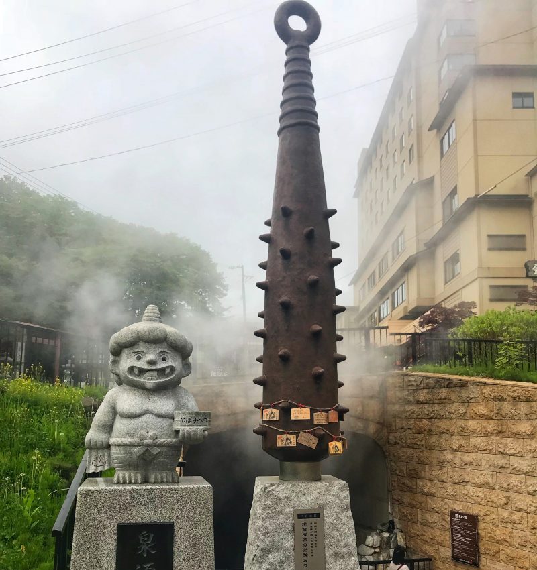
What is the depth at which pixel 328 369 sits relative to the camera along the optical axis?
5352 mm

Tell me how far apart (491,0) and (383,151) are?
7.65m

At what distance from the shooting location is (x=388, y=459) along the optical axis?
9.30 meters

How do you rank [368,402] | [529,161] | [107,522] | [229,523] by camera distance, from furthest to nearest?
[529,161], [229,523], [368,402], [107,522]

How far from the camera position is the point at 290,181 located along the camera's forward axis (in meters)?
5.72

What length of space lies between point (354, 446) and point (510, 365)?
131 inches

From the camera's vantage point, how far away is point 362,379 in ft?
32.1

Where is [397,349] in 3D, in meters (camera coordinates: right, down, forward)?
(2.55, 1.28, 11.33)

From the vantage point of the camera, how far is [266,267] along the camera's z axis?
18.7 feet

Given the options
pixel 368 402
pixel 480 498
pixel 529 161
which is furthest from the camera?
pixel 529 161

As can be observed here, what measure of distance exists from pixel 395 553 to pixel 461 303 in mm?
7788

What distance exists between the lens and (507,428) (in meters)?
7.51

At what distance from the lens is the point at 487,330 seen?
10.5 meters

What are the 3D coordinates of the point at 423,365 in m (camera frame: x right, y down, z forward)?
(2.73, 1.41, 10.06)

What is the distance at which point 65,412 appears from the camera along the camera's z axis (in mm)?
9383

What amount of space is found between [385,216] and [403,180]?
62.7 inches

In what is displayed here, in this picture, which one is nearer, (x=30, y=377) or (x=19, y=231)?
(x=30, y=377)

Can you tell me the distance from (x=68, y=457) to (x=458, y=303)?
1001 cm

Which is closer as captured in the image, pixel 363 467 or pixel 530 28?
pixel 363 467

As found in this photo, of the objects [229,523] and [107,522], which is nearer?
[107,522]

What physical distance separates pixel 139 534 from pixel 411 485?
219 inches

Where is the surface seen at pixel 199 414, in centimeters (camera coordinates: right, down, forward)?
(-56, 103, 459)

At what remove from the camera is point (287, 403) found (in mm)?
5227
